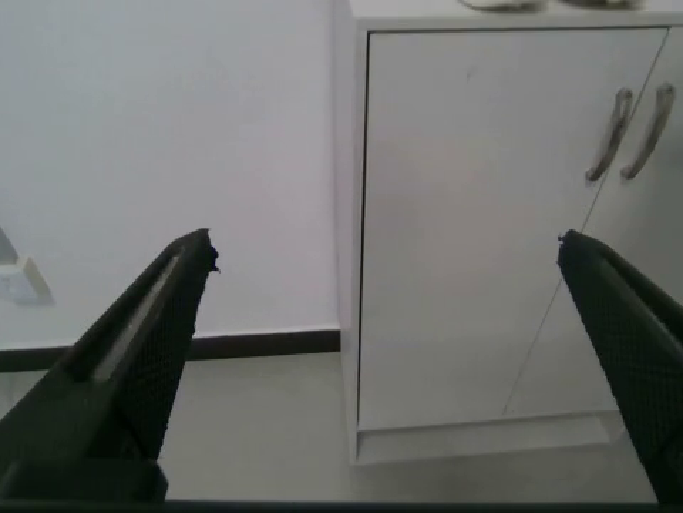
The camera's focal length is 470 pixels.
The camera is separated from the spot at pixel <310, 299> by 89.1 centimeters.
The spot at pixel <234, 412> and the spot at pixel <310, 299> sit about 26.3 centimeters from each other.
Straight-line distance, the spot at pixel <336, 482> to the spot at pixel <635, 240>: 61.9 centimeters.
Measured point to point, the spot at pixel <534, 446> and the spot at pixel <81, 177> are 91.2 centimeters apart.
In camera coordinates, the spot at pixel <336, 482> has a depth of 81.2 centimeters.
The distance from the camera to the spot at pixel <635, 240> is 50.3 centimeters.
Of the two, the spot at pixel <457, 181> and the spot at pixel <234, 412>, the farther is the spot at pixel <234, 412>.
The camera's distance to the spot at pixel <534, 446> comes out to 87.0 centimeters.
